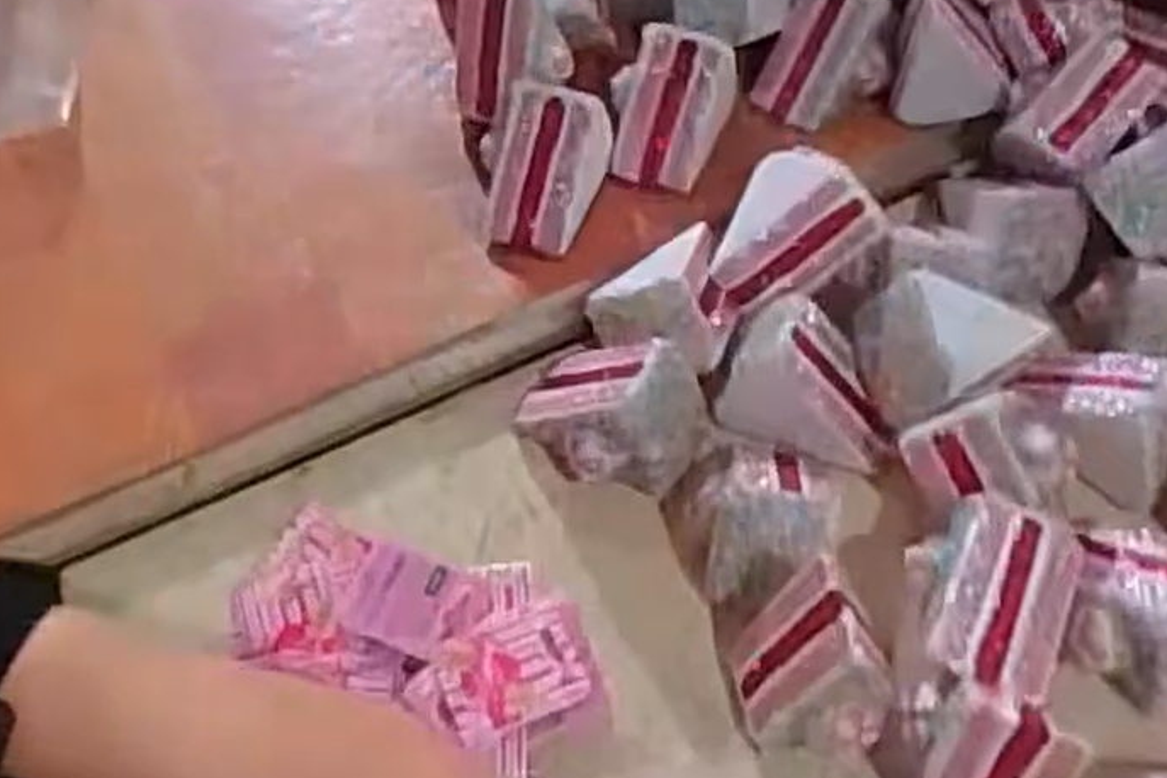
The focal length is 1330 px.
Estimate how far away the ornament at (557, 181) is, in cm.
73.5
